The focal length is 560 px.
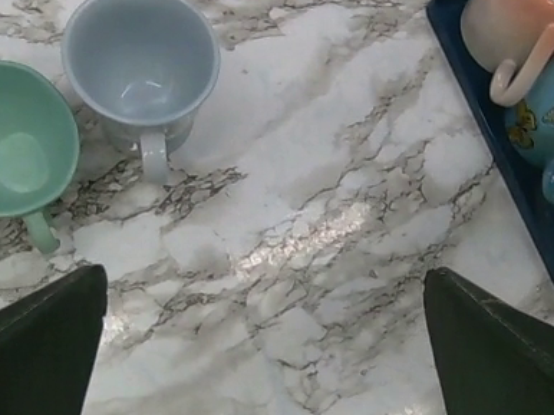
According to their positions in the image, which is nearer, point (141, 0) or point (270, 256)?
point (141, 0)

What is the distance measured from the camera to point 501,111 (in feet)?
1.52

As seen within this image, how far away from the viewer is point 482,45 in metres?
0.46

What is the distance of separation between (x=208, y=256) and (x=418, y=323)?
0.529ft

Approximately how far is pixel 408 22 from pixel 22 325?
0.44 m

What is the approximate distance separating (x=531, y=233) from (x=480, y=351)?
377 millimetres

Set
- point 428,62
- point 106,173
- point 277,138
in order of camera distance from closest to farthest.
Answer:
1. point 106,173
2. point 277,138
3. point 428,62

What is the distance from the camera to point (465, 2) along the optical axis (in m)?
0.48

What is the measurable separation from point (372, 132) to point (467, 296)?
1.097 ft

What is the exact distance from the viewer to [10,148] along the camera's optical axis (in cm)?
37.6

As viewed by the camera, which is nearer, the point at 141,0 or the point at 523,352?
the point at 523,352

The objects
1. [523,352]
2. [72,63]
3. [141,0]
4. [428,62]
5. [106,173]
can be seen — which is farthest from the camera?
[428,62]

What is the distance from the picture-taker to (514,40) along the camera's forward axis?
1.408ft

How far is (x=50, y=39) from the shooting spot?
405mm

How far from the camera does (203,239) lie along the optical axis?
394 millimetres

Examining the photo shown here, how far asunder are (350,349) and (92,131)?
238 mm

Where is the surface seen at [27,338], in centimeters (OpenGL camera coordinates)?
(-4.7, -2.5, -10.6)

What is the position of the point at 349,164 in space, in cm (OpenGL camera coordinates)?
(5.6, 3.3, -42.9)

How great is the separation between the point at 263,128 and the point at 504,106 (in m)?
0.20

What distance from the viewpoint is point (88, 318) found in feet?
0.45

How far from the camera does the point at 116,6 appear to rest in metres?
0.33

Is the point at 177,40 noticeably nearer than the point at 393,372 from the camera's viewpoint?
Yes

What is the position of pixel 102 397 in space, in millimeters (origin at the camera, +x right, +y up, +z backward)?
(-111, -121, -358)
